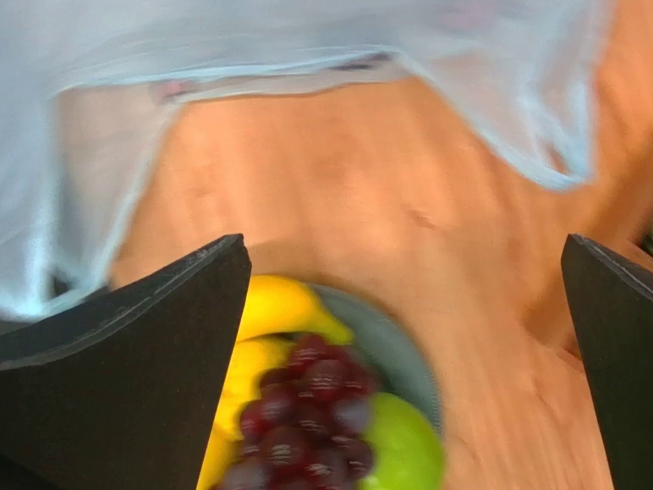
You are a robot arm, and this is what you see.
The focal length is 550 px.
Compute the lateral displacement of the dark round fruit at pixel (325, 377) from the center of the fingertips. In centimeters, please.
4.1cm left
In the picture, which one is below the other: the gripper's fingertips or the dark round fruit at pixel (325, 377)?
the dark round fruit at pixel (325, 377)
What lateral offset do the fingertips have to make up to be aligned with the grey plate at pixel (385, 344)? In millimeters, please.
14mm left
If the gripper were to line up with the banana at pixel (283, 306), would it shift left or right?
left
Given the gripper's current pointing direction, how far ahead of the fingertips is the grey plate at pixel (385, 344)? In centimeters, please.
~6.7cm
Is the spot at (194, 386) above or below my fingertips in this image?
below
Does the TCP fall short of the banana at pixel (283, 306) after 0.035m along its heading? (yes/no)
yes
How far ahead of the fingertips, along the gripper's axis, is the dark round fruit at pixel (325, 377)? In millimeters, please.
~18mm
